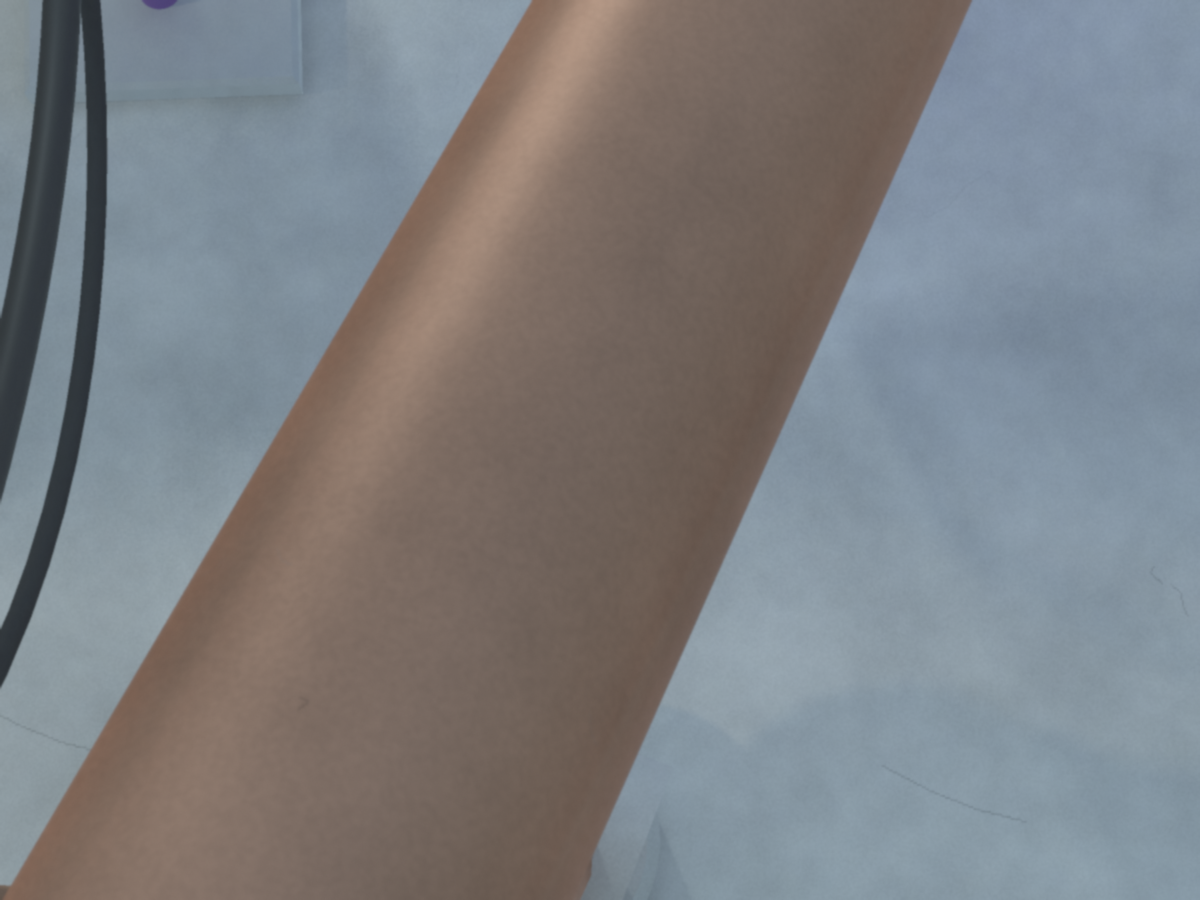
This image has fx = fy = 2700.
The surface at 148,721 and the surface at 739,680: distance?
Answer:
621 mm.
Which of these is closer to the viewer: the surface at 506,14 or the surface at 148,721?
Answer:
The surface at 148,721.
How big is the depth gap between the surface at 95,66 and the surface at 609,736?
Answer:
494 mm.
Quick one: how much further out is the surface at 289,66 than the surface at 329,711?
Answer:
639 mm.
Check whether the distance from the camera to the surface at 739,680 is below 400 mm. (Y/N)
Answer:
N.
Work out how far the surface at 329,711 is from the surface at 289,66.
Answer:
661 mm.
